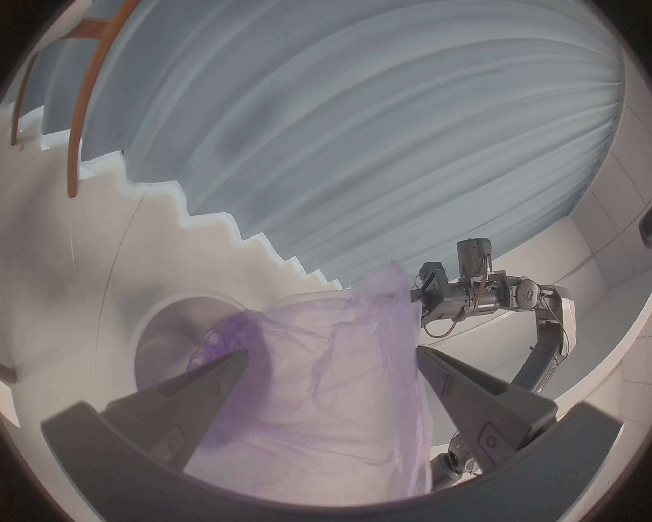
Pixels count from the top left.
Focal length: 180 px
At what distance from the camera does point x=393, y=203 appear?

0.593 m

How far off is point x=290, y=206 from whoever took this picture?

0.538 m

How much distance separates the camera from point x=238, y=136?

0.331 m

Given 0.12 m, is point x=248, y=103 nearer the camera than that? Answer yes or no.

no

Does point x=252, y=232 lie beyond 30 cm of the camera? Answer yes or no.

yes

